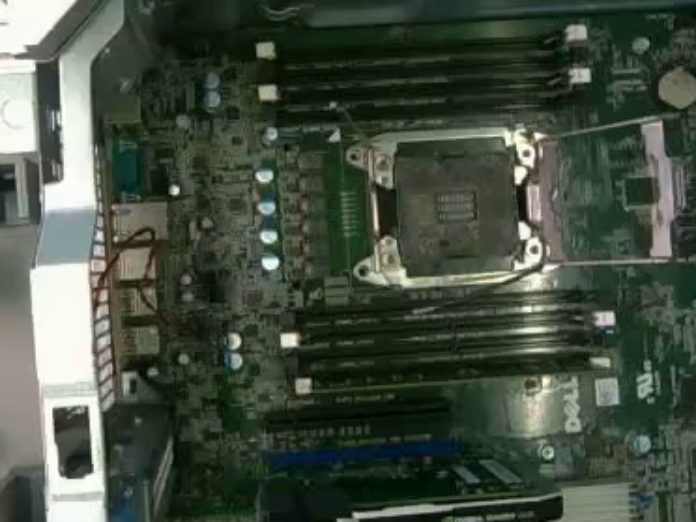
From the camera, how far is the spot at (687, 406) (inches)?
15.3in
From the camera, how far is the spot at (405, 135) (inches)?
14.4in
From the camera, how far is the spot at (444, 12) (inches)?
14.2in
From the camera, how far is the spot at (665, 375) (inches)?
15.2in
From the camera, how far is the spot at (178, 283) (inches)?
13.7in
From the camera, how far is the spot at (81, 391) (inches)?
7.8in
